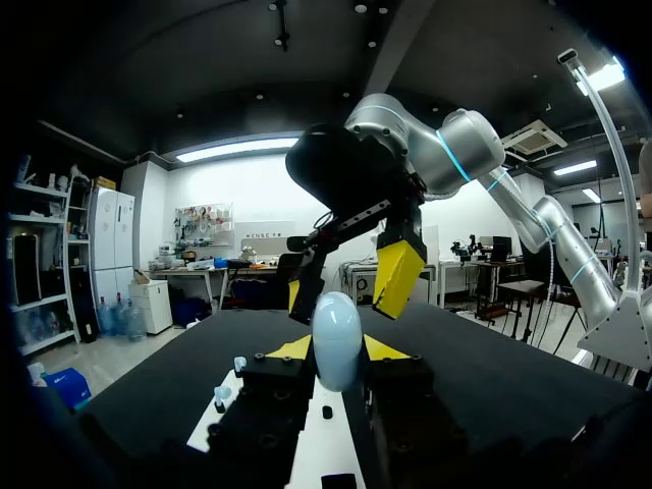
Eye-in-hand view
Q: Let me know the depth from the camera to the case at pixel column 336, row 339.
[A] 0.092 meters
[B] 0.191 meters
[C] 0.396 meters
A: [A]
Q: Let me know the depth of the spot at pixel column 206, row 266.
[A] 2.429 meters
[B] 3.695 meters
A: [A]
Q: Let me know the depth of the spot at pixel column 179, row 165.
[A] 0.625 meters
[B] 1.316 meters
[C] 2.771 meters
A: [C]
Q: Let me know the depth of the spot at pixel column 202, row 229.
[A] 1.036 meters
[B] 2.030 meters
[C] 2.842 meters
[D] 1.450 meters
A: [C]
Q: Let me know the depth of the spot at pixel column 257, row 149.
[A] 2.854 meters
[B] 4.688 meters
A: [A]
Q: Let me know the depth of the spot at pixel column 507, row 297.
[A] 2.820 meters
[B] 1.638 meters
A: [A]
